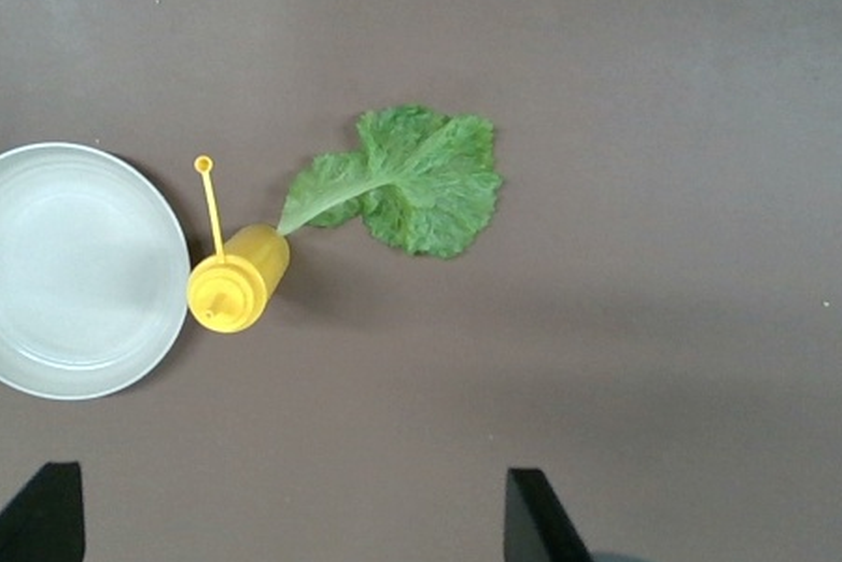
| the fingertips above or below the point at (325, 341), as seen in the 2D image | below |
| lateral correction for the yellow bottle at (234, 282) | left |
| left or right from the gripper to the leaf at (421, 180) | right |
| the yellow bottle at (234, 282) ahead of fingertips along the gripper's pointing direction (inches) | 10 |
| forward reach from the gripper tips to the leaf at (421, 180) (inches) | 15 |
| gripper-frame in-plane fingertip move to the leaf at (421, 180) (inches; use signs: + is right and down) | [3, -2] |
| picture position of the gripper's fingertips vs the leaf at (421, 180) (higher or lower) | lower |
